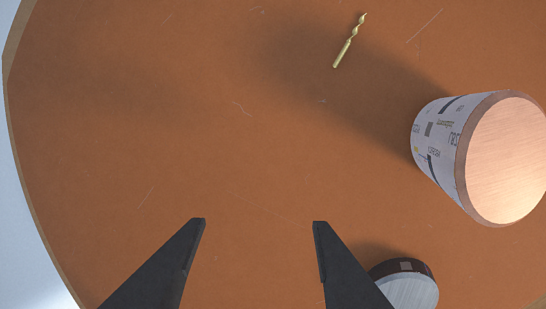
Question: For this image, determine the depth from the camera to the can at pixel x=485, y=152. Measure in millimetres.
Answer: Maybe 89 millimetres.

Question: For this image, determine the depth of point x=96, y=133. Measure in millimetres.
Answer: Maybe 323 millimetres.

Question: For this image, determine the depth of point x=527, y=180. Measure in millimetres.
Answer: Maybe 81 millimetres.

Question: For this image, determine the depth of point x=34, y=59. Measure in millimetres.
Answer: Maybe 395 millimetres.

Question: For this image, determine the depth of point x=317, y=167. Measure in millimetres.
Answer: Maybe 227 millimetres.

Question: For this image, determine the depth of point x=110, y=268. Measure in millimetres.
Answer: Maybe 382 millimetres.

